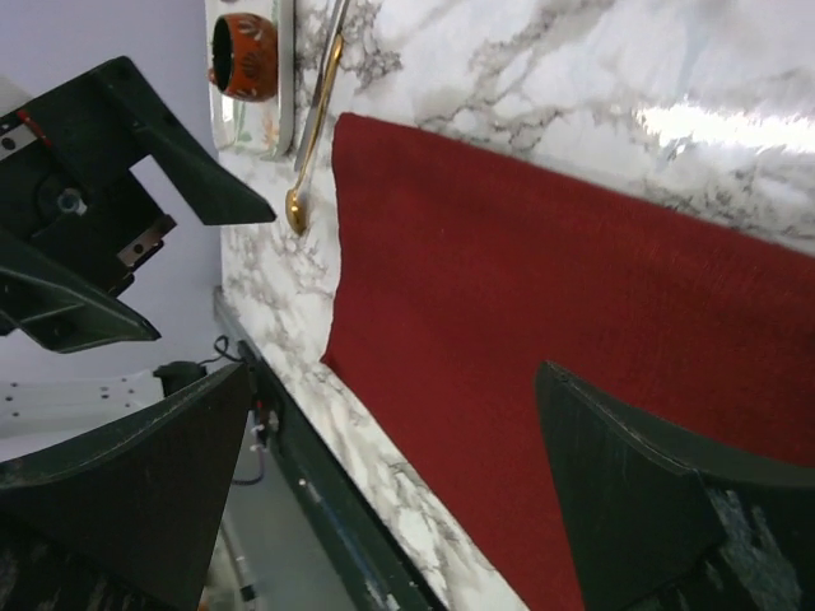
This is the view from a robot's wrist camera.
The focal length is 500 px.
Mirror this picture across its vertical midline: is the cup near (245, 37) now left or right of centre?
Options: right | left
right
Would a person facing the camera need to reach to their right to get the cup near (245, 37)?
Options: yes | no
yes
